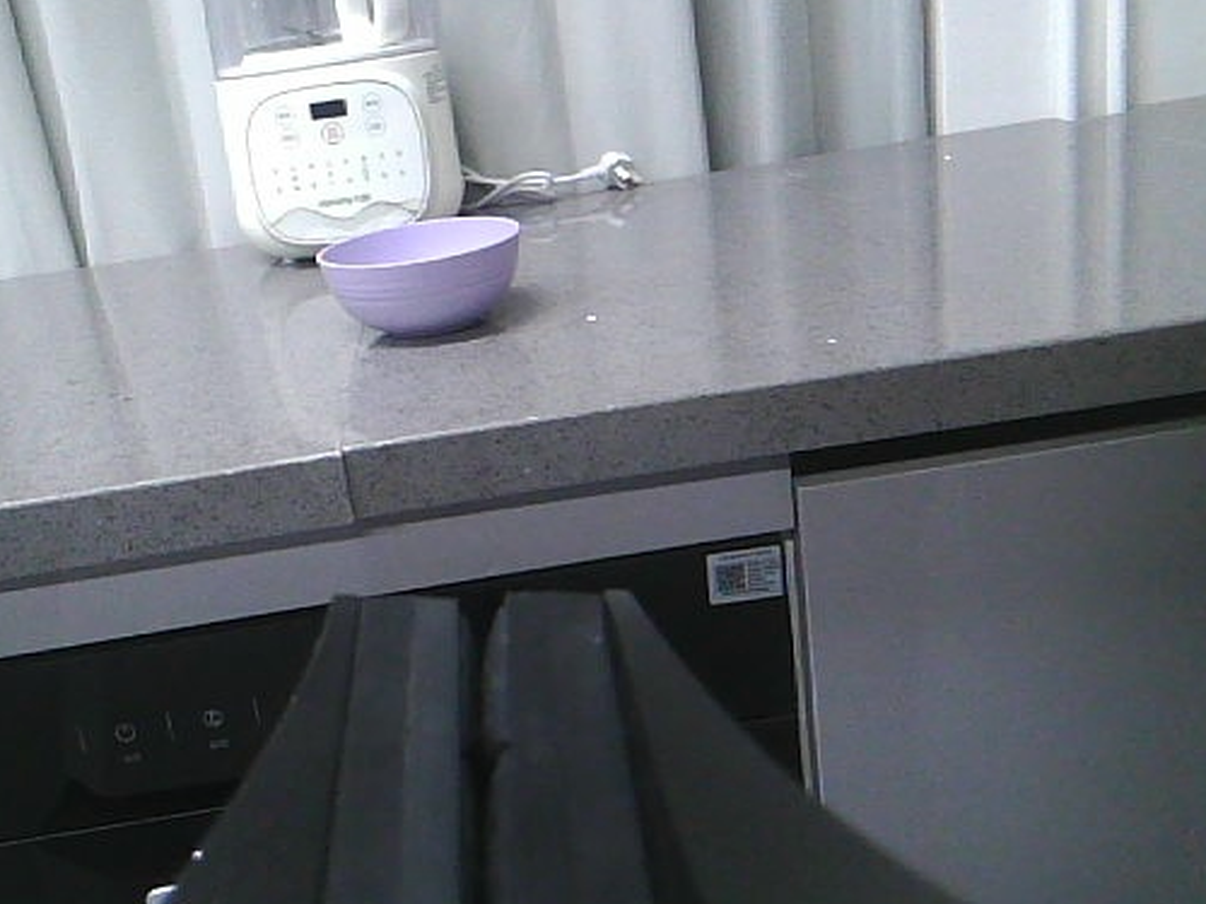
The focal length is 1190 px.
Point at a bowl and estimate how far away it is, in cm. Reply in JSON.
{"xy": [420, 273], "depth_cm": 71.4}
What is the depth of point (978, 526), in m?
0.621
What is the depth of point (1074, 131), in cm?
111.8
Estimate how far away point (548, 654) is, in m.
0.100
